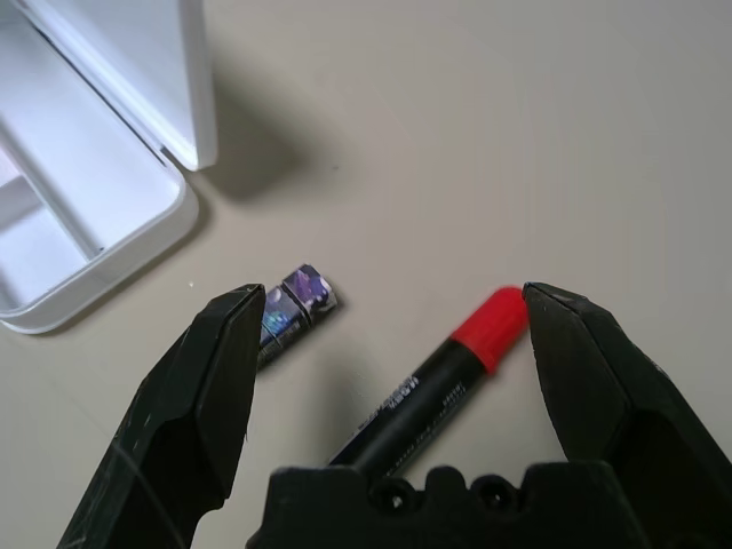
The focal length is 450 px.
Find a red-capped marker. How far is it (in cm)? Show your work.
Position in the image: (403, 426)
Edge pixels: (417, 369), (457, 409)
Apparent size = √((457 − 417)² + (409 − 369)²) = 57 px
True size ≈ 1.8 cm
Depth = focal length × true size ÷ apparent size = 450 × 1.8 ÷ 57 = 14.2 cm
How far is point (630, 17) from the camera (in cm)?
23.1
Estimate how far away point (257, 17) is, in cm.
25.1
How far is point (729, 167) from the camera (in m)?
0.186
